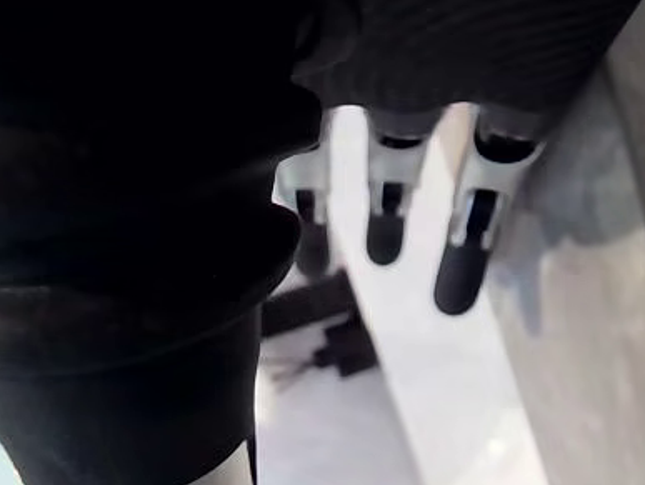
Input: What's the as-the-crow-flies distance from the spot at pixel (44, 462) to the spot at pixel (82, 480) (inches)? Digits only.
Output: 0.2
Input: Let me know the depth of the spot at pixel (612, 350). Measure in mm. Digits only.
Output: 120
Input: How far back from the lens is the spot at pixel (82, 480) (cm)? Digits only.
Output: 6.5
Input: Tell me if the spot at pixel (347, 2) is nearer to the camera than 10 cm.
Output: Yep.
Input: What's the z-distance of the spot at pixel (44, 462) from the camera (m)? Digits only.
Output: 0.064
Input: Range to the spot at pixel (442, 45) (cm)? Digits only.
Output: 8.5
